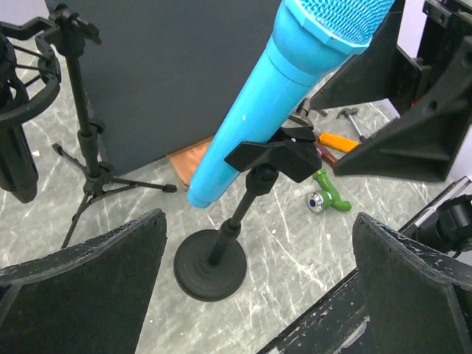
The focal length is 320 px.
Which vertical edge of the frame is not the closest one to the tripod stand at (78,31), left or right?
right
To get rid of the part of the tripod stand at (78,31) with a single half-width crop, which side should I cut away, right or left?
left
